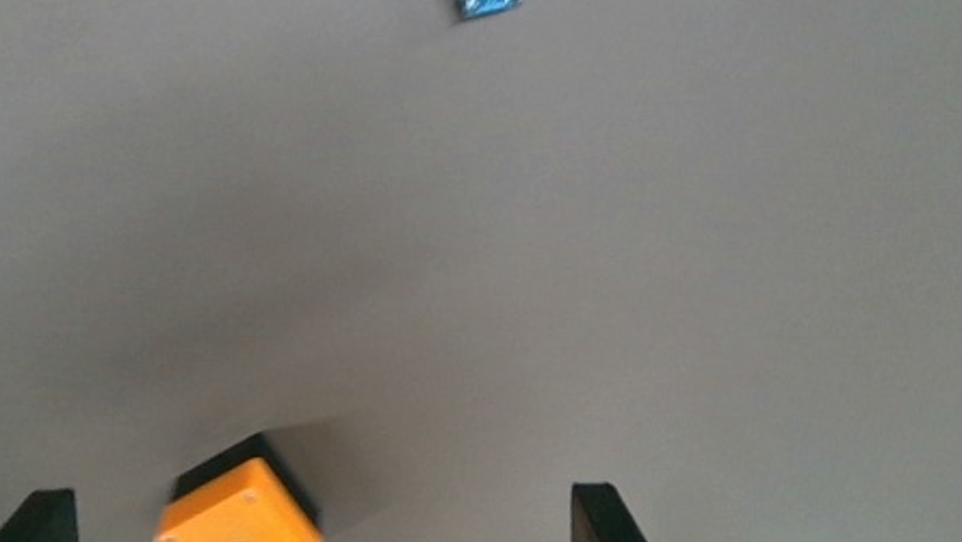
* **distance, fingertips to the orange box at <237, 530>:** 0.382 m.
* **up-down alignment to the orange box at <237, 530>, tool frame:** Down by 0.183 m.
